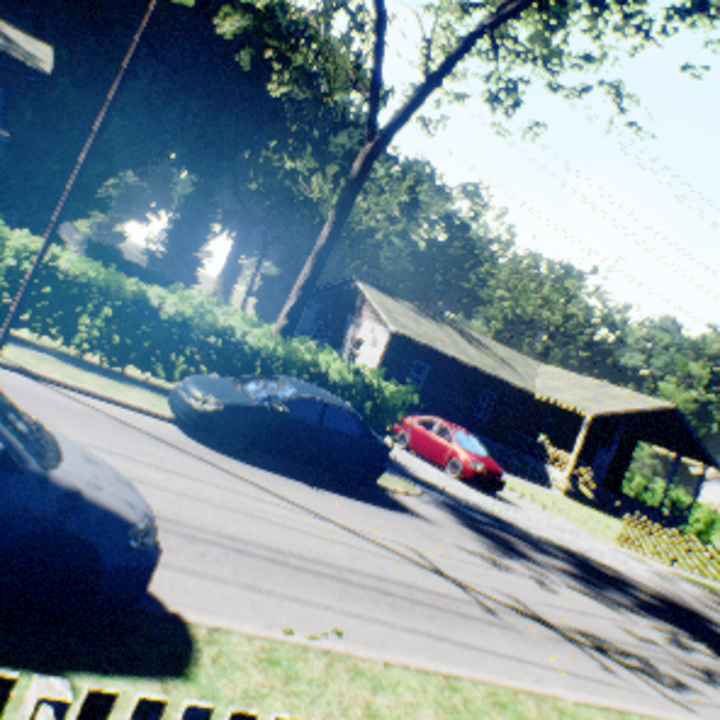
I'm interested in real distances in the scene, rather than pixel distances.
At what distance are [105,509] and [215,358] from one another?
45.9ft

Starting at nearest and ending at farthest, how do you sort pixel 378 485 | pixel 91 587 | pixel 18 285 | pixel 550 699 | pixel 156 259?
pixel 91 587 < pixel 550 699 < pixel 18 285 < pixel 378 485 < pixel 156 259

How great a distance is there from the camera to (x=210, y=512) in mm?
10741

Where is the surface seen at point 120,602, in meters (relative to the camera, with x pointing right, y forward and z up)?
(-1.81, 6.05, -1.78)

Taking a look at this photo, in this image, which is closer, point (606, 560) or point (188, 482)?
point (188, 482)

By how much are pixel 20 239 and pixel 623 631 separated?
47.9 feet

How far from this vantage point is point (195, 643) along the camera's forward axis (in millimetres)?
6530

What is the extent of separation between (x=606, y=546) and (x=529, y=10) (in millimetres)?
17564

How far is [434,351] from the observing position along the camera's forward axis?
4225 centimetres

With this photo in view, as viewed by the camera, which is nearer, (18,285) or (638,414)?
(18,285)

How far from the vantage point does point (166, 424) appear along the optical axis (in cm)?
1543

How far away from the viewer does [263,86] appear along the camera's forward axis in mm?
52484

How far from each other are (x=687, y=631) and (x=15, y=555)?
1588 cm

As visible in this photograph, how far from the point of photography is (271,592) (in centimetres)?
880

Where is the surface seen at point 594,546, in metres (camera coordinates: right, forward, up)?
(7.16, 25.25, -5.55)

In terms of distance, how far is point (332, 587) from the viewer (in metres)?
9.90

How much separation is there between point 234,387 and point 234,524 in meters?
5.55

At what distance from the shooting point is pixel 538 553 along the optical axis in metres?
19.4

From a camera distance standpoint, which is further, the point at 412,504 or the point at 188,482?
the point at 412,504

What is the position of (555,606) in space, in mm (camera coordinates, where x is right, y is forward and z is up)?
(3359, 14361, -4180)

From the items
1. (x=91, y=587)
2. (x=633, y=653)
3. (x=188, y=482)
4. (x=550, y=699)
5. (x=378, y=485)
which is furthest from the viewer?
(x=378, y=485)

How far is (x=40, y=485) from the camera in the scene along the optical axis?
18.2 feet

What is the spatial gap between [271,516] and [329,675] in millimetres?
4922
